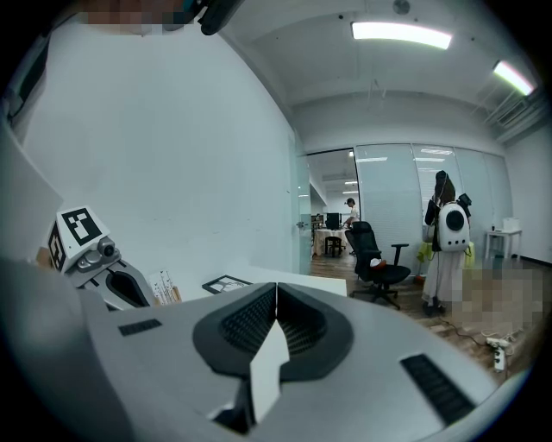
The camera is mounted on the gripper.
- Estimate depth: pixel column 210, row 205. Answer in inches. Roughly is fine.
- 23 inches
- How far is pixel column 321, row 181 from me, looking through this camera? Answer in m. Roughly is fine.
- 3.36 meters
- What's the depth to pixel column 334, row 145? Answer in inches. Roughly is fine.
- 80 inches
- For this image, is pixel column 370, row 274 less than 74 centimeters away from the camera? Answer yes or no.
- no
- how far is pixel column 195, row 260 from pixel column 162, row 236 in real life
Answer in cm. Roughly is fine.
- 18 centimeters
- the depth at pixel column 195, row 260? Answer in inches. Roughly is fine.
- 20 inches
